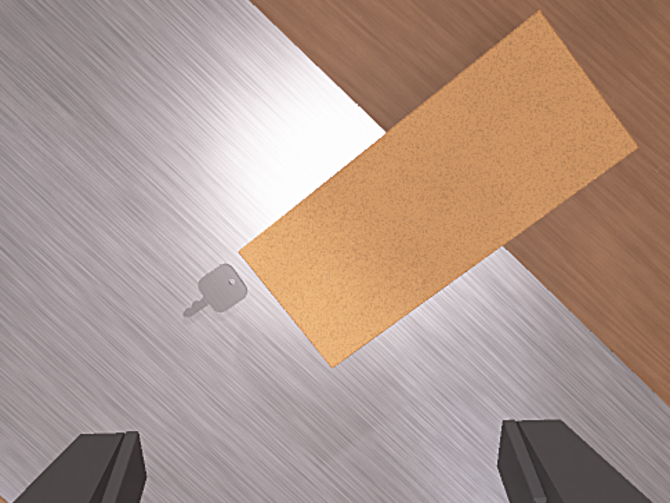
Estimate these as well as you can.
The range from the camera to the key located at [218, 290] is 43 centimetres.
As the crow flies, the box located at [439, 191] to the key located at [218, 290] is 15 centimetres.
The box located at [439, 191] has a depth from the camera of 37 centimetres.
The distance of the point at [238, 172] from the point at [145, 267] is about 9 centimetres.
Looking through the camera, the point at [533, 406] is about 43 centimetres away.
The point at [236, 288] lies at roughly 43 centimetres from the camera.
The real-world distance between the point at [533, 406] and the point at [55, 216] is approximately 32 centimetres.
